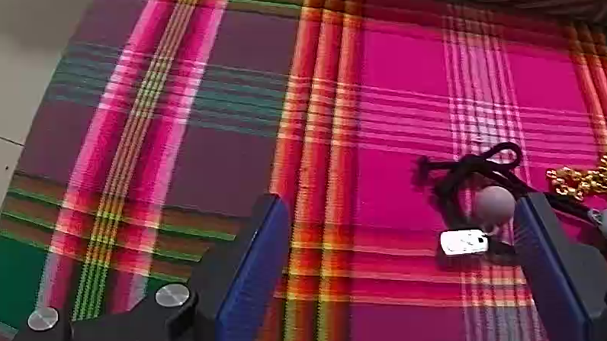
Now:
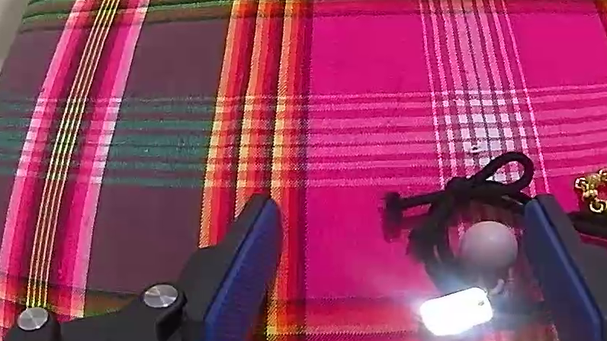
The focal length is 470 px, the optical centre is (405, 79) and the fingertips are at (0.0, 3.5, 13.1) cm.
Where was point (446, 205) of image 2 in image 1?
[460, 172]
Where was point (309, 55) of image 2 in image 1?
[362, 57]
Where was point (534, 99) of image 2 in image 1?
[521, 114]
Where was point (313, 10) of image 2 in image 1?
[365, 25]
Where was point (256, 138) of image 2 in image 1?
[321, 109]
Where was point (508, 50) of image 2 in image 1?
[505, 78]
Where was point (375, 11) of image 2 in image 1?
[411, 34]
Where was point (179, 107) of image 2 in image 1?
[257, 77]
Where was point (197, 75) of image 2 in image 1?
[273, 56]
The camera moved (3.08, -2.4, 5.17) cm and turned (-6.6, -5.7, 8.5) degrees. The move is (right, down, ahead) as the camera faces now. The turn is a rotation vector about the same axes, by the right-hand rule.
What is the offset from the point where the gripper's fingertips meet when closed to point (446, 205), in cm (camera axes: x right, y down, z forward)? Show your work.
Match in image 1: (460, 172)
Lens distortion: small
Without the rotation = (460, 172) rotated by (6.6, 5.7, -8.5) degrees = (516, 105)
Shift in y = 105 - 205 = -100 px
Pixels from centre = 105 - 79 = 26 px
Depth = (focal length * move down - pixels from centre * move ahead) / shift = (470 * (-2.4) - 26 * 5.17) / (-100) = (-1128 - 134.42) / (-100) = -1262.42 / (-100) = 12.6 cm
Right of the camera = (x - centre x) * depth / focal length = (446 - 405) * 12.6 / 470 = 1.1 cm
Down from the camera = (y - centre y) * depth / focal length = (205 - 79) * 12.6 / 470 = 3.4 cm
Offset = (right, down, depth) - fingertips = (1.1, 3.4, 12.6) - (0.0, 3.5, 13.1) = (1.1, -0.1, -0.5) cm
Between the fingers? yes
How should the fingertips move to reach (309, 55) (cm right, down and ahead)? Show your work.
Match in image 1: (362, 57)
Lens distortion: small
Without the rotation = (362, 57) rotated by (6.6, 5.7, -8.5) degrees = (402, 6)
Shift in x = 402 - 309 = 93 px
Pixels from centre = 402 - 405 = -3 px
Depth = (focal length * move right - pixels from centre * move ahead) / shift = (470 * 3.08 - (-3) * 5.17) / 93 = (1447.6 - (-15.51)) / 93 = 1463.11 / 93 = 15.7 cm
Right of the camera = (x - centre x) * depth / focal length = (309 - 405) * 15.7 / 470 = -3.2 cm
Down from the camera = (y - centre y) * depth / focal length = (55 - 79) * 15.7 / 470 = -0.8 cm
Offset = (right, down, depth) - fingertips = (-3.2, -0.8, 15.7) - (0.0, 3.5, 13.1) = (-3.2, -4.3, 2.6) cm
Between the fingers? no
